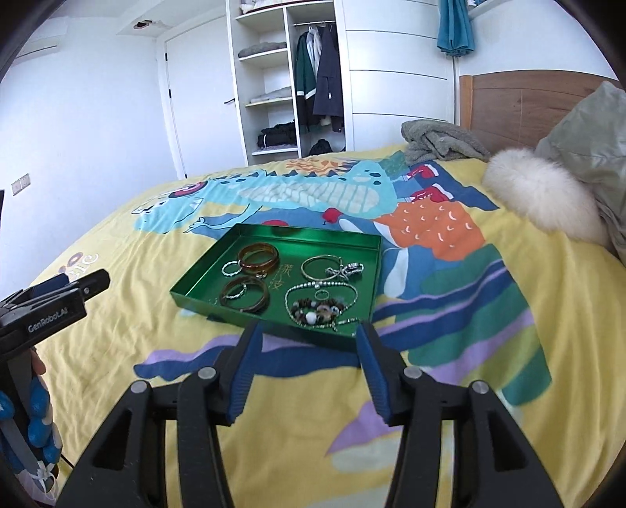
- Say which is nearer to the lens: the spot at column 442, row 374 or the spot at column 265, row 281.
- The spot at column 442, row 374.
- Say which is nearer to the lens: the spot at column 204, row 312 or the spot at column 232, row 244.
- The spot at column 204, row 312.
- Say which is nearer to the lens: the spot at column 186, row 263 or the spot at column 237, row 400.
- The spot at column 237, row 400.
- how far apart the spot at column 186, row 263 and the spot at column 204, row 312
- Around 0.174 m.
- What is the depth value of the spot at column 185, row 373?
- Around 0.251 m.
- Measure how far the spot at column 232, row 244 and the spot at column 185, row 373 are from each other.
- Around 0.293 m.
